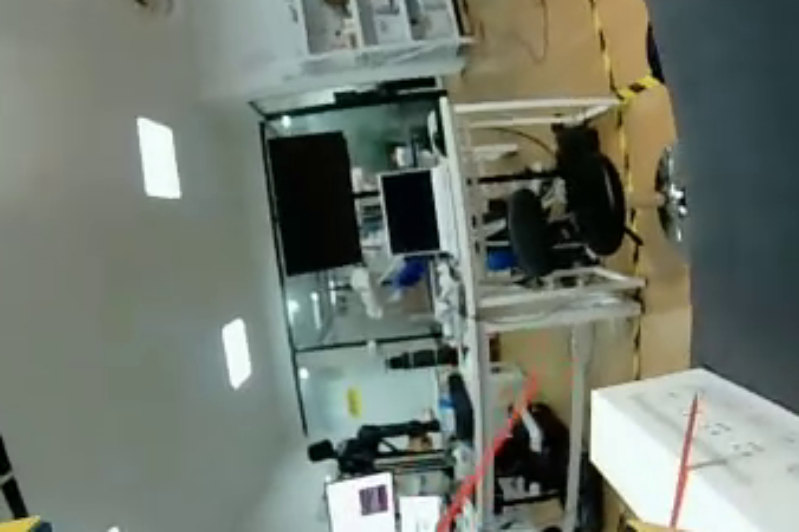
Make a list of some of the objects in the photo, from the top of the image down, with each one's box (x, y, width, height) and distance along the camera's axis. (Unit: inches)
- ceiling light panel: [137, 118, 45, 81]; 136.3 in
- black office chair: [489, 128, 149, 153]; 55.6 in
- large black screen: [267, 132, 95, 142]; 84.5 in
- computer monitor: [378, 168, 69, 87]; 80.8 in
- ceiling light panel: [220, 319, 33, 69]; 189.4 in

